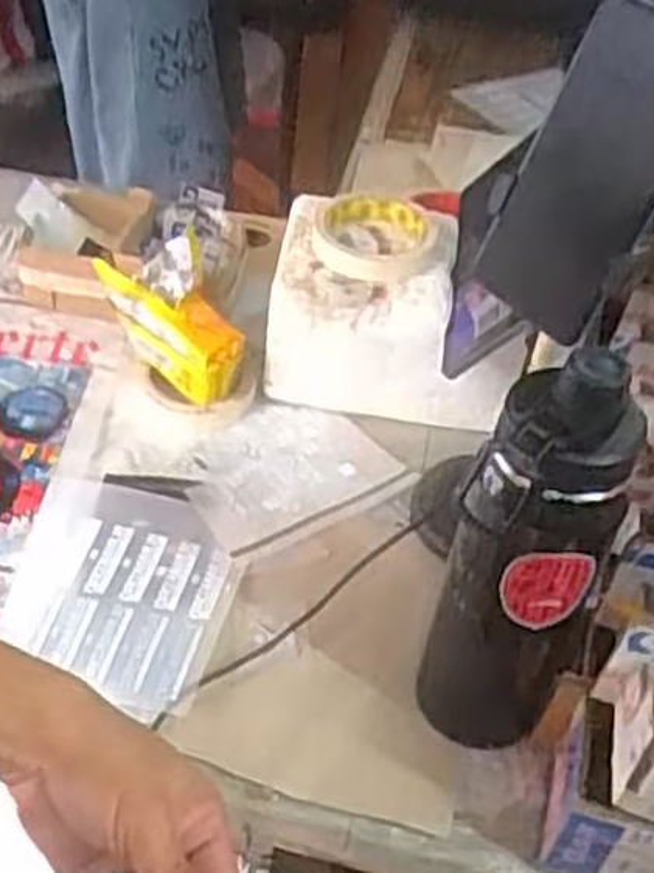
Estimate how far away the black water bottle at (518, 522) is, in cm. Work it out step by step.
Endpoints: (593, 345), (458, 744)
True size ≈ 23.0 cm
Size in the image = sqrt((593 - 458)^2 + (744 - 345)^2) = 421 px
Focal length ≈ 1110 px
Depth = focal length * true size / size in the image = 1110 * 23.0 / 421 = 60.6 cm
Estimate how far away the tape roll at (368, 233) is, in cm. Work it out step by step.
Endpoints: (312, 239), (437, 239)
True size ≈ 9.5 cm
Size in the image = 437 - 312 = 125 px
Depth = focal length * true size / size in the image = 1110 * 9.5 / 125 = 84.4 cm
